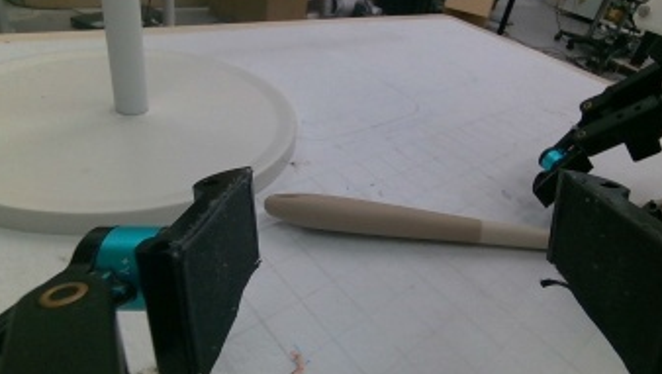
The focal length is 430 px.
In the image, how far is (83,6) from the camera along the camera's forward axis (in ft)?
7.35

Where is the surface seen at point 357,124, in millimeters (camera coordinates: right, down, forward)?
(21, -50, 338)

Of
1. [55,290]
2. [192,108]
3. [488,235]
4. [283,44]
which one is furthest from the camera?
[283,44]

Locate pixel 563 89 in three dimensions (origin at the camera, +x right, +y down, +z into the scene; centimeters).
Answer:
(28.3, -11.9, 49.4)

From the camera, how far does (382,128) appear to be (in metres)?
0.34

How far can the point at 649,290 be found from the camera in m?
0.07

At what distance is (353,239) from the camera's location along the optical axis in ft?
0.76

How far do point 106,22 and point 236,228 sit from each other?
8.44 inches

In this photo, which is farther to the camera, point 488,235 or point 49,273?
point 488,235

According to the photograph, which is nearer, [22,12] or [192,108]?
[192,108]

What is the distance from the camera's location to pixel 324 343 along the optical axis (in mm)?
178

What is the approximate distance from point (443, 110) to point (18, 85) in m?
0.32

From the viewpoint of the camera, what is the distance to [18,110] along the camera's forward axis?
10.46 inches

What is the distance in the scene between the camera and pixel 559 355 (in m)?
0.19

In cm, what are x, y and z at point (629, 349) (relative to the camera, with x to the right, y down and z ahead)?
(5.3, 2.9, 7.2)

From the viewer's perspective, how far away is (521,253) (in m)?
0.24

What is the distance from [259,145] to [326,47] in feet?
0.78

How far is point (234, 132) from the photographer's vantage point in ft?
0.93

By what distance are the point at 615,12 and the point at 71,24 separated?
385.4 cm

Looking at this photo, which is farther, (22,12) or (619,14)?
(619,14)

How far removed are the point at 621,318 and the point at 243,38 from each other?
445 millimetres

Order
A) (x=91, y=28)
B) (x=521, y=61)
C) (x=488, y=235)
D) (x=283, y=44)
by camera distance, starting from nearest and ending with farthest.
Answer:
1. (x=488, y=235)
2. (x=283, y=44)
3. (x=521, y=61)
4. (x=91, y=28)

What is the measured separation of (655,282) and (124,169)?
0.24m
